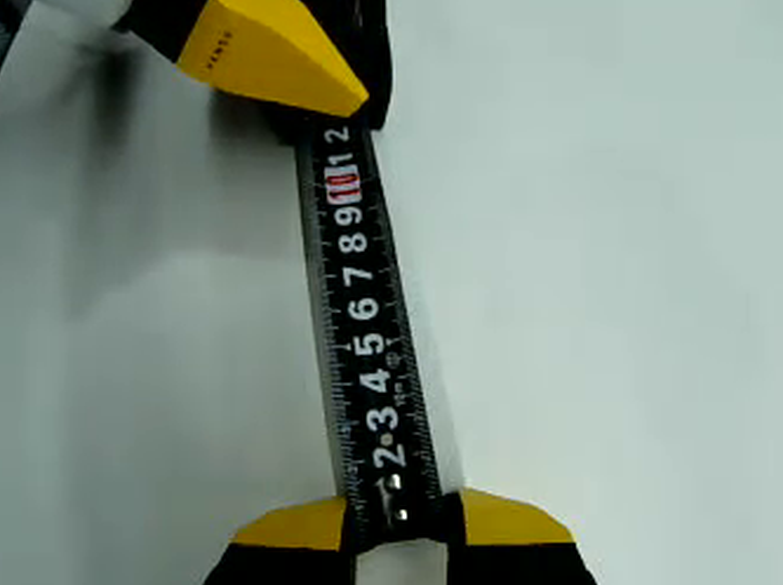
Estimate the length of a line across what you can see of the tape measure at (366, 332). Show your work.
Actual span ≈ 2.3 cm
Opposite edges: (318, 340), (408, 326)
Apparent span = √((408 − 318)² + (340 − 326)²) = 91 px
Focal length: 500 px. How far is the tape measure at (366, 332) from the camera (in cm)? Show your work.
Distance = focal length × actual span / apparent span = 500 × 2.3 / 91 = 12.6 cm
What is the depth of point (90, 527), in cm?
11.8
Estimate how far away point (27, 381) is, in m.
0.136
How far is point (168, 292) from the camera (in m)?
0.149
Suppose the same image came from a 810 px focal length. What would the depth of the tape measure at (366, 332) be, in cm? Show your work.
Distance = focal length × actual span / apparent span = 810 × 2.3 / 91 = 20.5 cm
